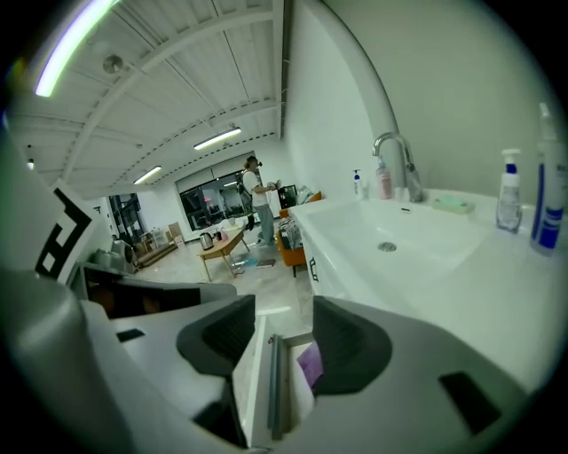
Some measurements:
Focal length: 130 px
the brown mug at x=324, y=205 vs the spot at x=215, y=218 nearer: brown mug not found
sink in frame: yes
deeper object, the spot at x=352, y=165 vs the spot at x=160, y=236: spot at x=160, y=236
